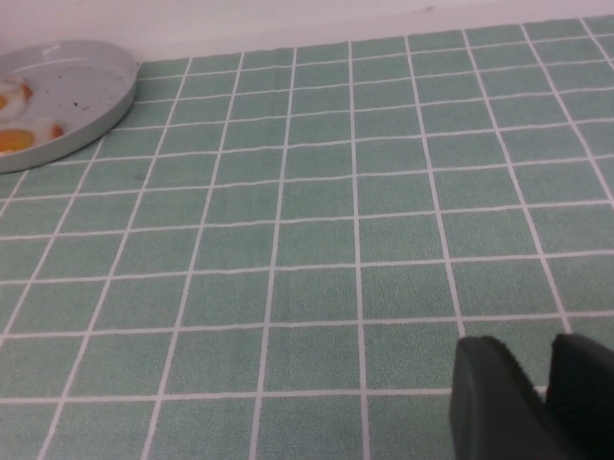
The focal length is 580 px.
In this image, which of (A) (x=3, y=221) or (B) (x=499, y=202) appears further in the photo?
(A) (x=3, y=221)

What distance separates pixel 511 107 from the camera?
16.44 inches

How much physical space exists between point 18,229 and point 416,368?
27.2 cm

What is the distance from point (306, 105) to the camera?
1.487 ft

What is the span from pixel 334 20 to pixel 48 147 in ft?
0.90

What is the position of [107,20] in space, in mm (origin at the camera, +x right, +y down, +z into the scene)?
(-184, -194, 537)

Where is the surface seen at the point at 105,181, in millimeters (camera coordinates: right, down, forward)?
(-142, -34, 408)

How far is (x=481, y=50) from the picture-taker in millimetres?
483

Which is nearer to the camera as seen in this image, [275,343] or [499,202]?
[275,343]

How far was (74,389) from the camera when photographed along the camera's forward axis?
0.923 feet

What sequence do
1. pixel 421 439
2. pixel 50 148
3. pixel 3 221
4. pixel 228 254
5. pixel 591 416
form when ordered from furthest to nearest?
pixel 50 148 → pixel 3 221 → pixel 228 254 → pixel 421 439 → pixel 591 416

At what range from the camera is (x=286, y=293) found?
311 millimetres

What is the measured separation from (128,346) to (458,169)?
0.742ft

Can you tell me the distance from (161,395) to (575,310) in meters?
0.20

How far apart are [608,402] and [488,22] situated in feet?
1.61

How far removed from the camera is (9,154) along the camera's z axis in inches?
16.26

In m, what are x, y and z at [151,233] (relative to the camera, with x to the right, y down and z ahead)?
(-0.097, 0.002, 0.360)

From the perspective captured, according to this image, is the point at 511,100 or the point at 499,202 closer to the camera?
the point at 499,202

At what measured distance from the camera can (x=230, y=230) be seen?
35.4 cm

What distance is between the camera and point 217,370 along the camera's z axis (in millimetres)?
280

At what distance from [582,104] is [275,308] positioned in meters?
0.27

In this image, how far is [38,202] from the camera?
0.40 metres

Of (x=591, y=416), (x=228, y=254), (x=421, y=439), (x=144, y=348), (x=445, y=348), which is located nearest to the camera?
(x=591, y=416)
